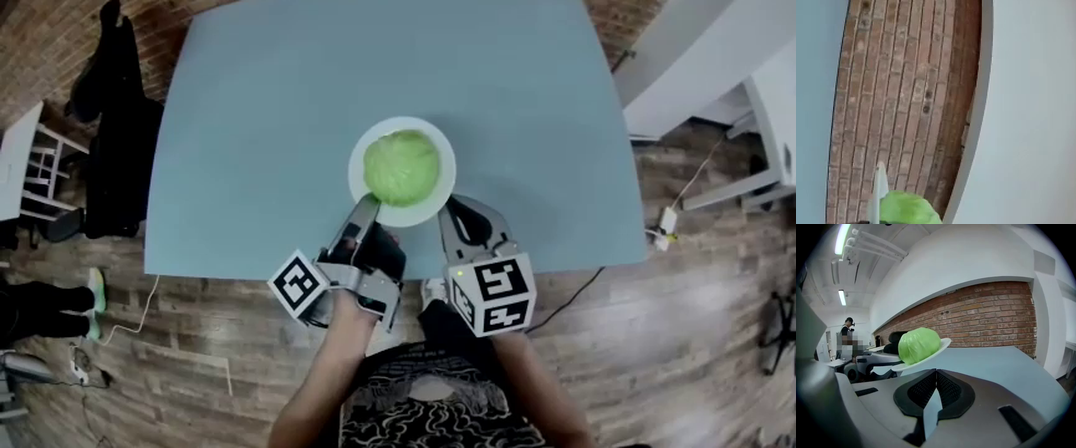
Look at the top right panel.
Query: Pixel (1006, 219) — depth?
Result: Looks like 36.0 inches.
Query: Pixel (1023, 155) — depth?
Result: Looks like 35.4 inches.
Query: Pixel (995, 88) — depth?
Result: Looks like 31.3 inches.
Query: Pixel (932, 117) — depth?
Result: Looks like 32.3 inches.
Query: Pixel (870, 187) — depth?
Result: Looks like 27.8 inches.
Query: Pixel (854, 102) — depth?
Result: Looks like 26.3 inches.
